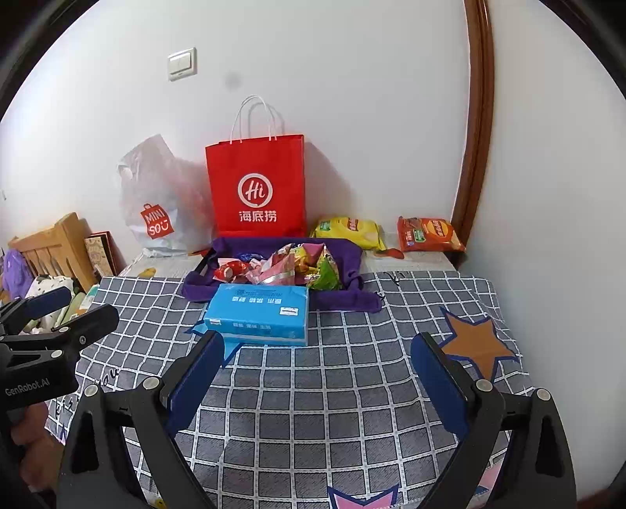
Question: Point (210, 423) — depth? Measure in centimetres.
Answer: About 23.7 cm.

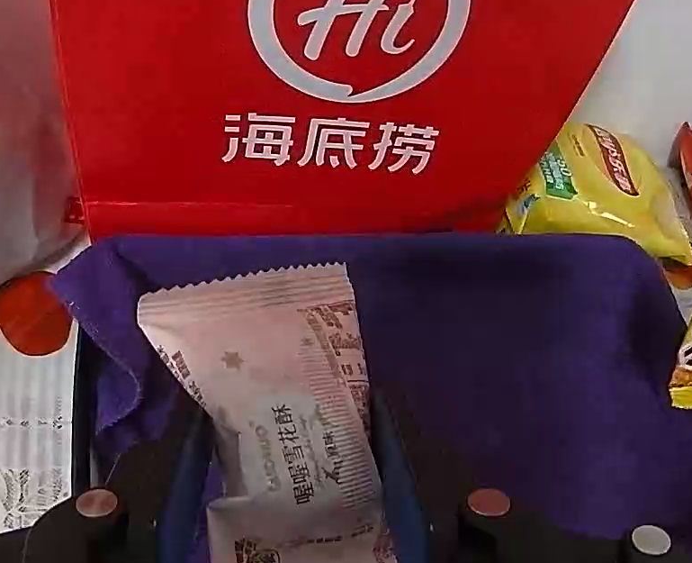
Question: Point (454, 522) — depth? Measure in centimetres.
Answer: About 7.6 cm.

